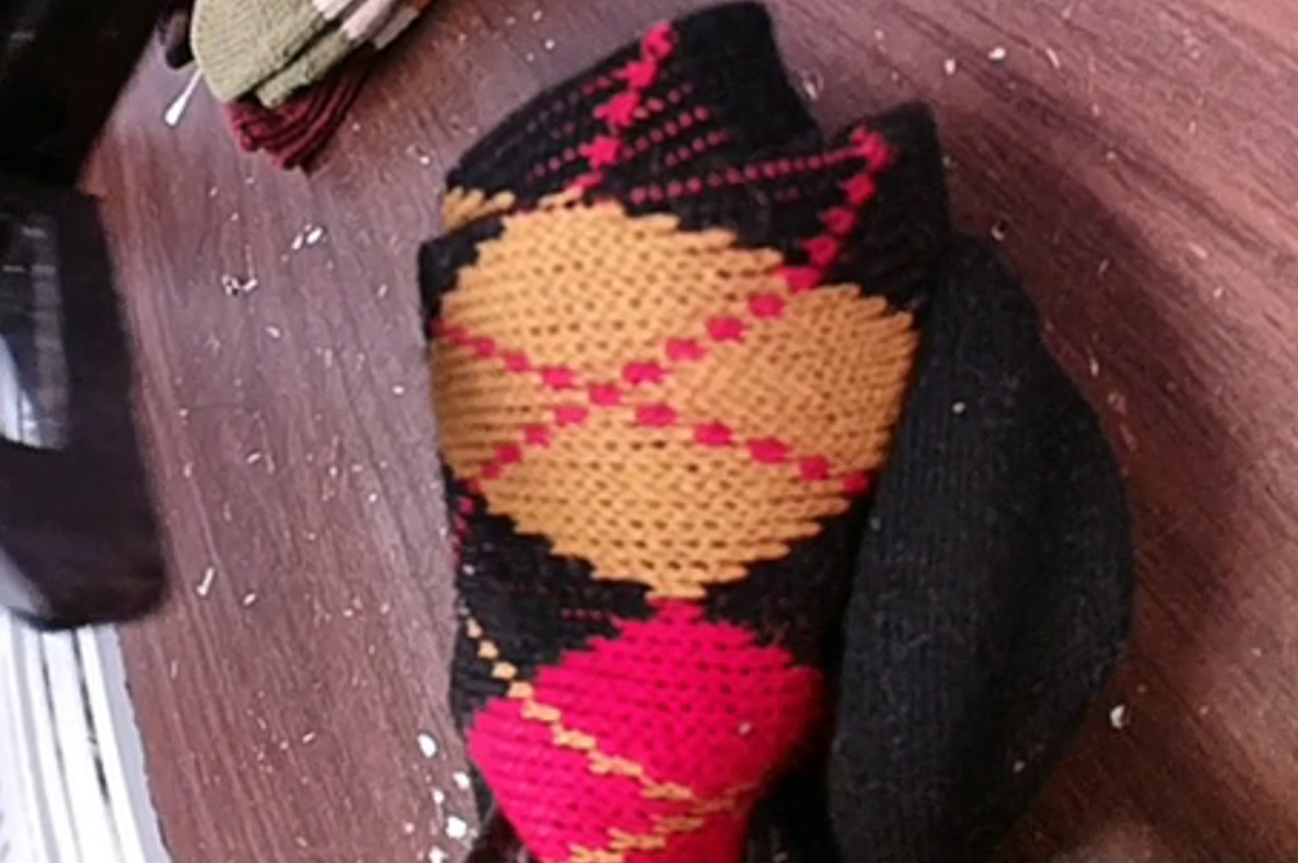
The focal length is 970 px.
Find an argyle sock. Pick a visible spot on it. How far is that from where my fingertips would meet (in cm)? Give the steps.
Where the fingertips would meet: at (653, 823), depth ≈ 9.2 cm
Argyle sock: at (670, 330), depth ≈ 7.4 cm
Forward = object depth - fingertip depth = 7.4 - 9.2 = -1.8 cm
Right of the fingertips ≈ 0.1 cm
Down from the fingertips ≈ -5.3 cm
Distance = √(forward² + right² + down²) = √((-1.8)² + 0.1² + (-5.3)²) = 5.6 cm
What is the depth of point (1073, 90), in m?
0.110
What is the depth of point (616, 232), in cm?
7.5
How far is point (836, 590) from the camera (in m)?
0.075
